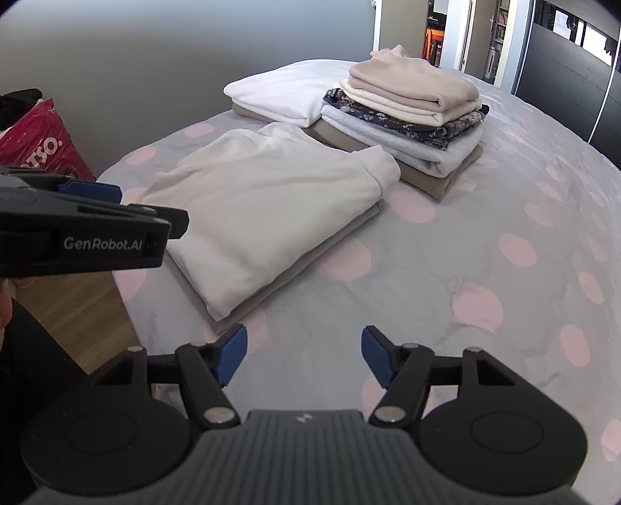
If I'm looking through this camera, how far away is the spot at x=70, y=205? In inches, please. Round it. 3 inches.
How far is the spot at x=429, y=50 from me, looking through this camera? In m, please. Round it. 2.85 metres.
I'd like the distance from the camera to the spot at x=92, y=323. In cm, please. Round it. 82 centimetres.
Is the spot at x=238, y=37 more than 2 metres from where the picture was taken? No.
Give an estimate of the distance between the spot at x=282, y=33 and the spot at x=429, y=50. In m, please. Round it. 2.81 metres.
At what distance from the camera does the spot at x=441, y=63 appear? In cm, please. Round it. 276 centimetres.
